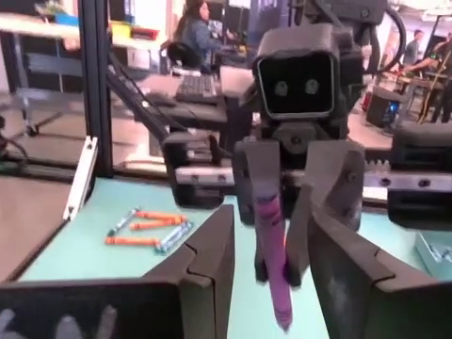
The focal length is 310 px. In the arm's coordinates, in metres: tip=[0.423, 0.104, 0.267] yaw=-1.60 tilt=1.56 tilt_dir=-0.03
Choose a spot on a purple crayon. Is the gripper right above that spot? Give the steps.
Purple crayon: at (270, 226)
Where the gripper would land: below the picture
Gap right in the picture: about 0.002 m
Gap up in the picture: about 0.020 m
Picture right, in the arm's axes = (cos(yaw), sin(yaw)) = (cos(-1.60), sin(-1.60)) = (-0.029, -1.000)
Picture up, in the arm's axes = (-sin(yaw), cos(yaw)) = (1.000, -0.029)
Move = gap right * picture right + gap up * picture up = 0.002 * (-0.029, -1.000) + 0.020 * (1.000, -0.029) = (0.020, -0.003) m
Target = tip + move = (0.423, 0.104) + (0.020, -0.003) = (0.443, 0.101) m
Length of the move = sqrt(0.020^2 + (-0.003)^2) = 0.02022 m
Lined up (within 0.02 m)? 0.02022 >= 0.02, so no
